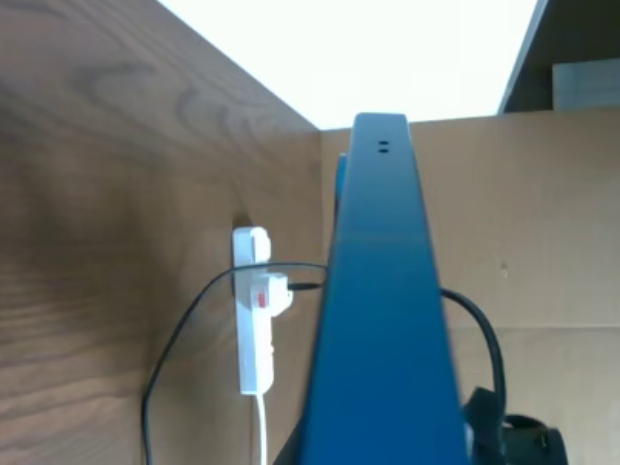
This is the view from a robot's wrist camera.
Operator: From where this photo was taken, how far away is the spot at pixel (300, 62)? Round it.
Robot: 67 cm
Operator: closer one? the spot at pixel (502, 305) / the spot at pixel (100, 399)
Robot: the spot at pixel (100, 399)
Operator: What distance is the spot at pixel (608, 122) from the camera at? Round it.
Robot: 85 cm
Operator: Compared with the spot at pixel (110, 191), is the spot at pixel (522, 160) farther from the camera?
Robot: yes
Operator: Compute the depth of the spot at pixel (308, 11) in camera coordinates. Round it.
Robot: 52 cm
